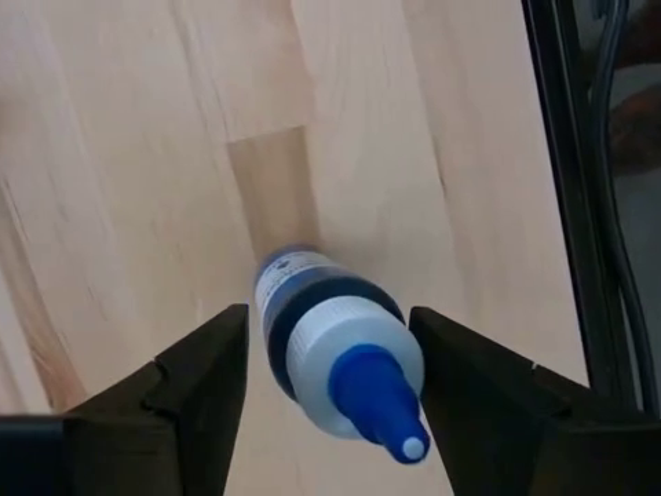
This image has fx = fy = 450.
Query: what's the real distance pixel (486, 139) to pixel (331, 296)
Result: 12.4 centimeters
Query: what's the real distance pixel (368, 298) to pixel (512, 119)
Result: 12.9 centimeters
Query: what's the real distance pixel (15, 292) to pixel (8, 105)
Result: 6.9 centimeters
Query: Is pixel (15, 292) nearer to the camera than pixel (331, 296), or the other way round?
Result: pixel (331, 296)
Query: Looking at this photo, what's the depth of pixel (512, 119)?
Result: 19.2 centimeters
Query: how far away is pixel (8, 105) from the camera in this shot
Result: 15.1 centimeters
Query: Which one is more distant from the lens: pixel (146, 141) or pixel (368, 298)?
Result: pixel (146, 141)
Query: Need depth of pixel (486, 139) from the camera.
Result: 19.0 centimeters
